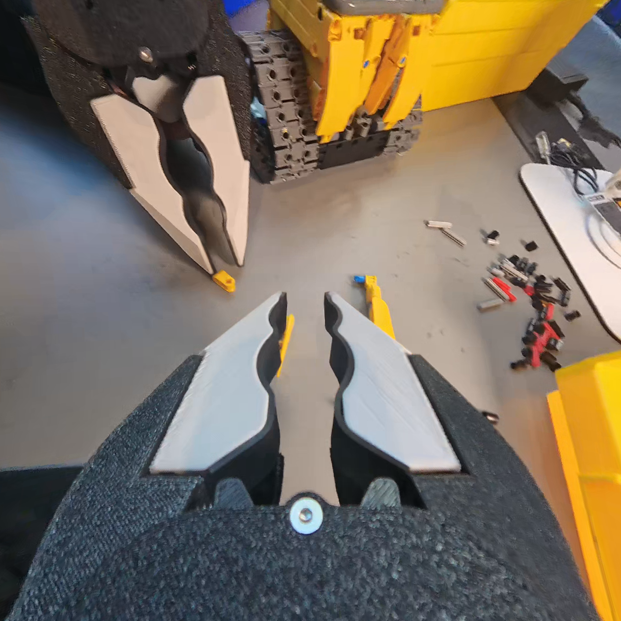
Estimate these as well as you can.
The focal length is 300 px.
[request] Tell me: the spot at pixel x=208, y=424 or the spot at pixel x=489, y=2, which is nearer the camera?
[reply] the spot at pixel x=208, y=424
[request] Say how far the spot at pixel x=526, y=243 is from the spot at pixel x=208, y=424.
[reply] ~33.3 centimetres
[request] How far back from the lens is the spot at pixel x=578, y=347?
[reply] ~24.4 centimetres
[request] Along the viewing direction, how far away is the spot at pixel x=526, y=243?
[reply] ~29.0 centimetres
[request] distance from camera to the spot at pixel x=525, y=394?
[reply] ~21.3 centimetres
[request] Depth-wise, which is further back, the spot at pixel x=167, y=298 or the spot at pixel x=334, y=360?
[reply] the spot at pixel x=167, y=298
